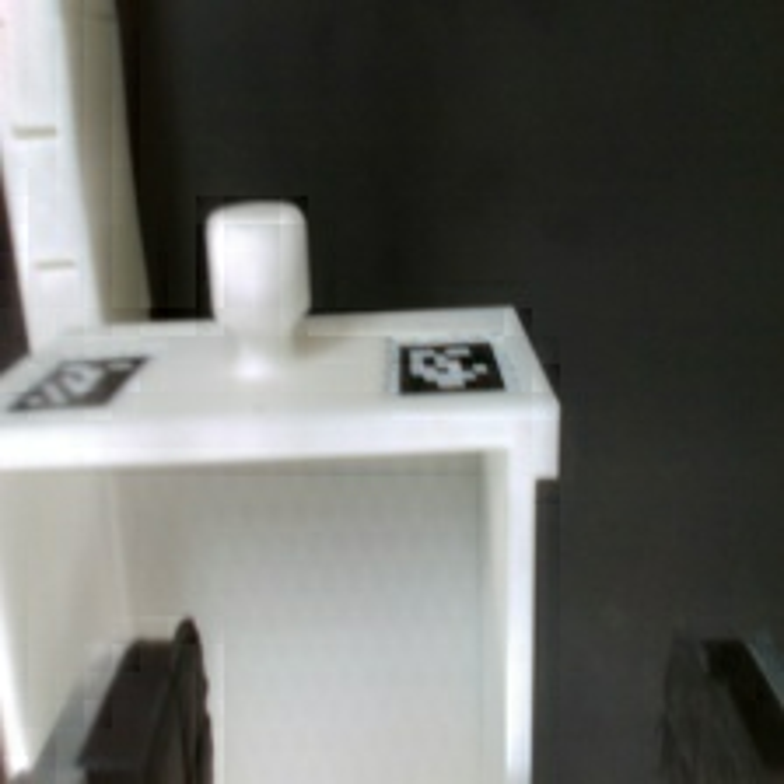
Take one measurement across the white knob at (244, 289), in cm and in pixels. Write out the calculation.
True size ≈ 1.9 cm
Opposite edges: (210, 291), (307, 286)
Size in the image = √((307 − 210)² + (291 − 286)²) = 97 px
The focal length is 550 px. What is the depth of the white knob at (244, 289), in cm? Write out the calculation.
Distance from the camera = focal length × true size ÷ size in the image = 550 × 1.9 ÷ 97 = 10.8 cm
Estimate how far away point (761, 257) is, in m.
0.181
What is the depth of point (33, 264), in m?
0.153
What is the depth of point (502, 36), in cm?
16.9
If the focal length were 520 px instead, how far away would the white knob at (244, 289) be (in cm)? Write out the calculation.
Distance from the camera = focal length × true size ÷ size in the image = 520 × 1.9 ÷ 97 = 10.2 cm
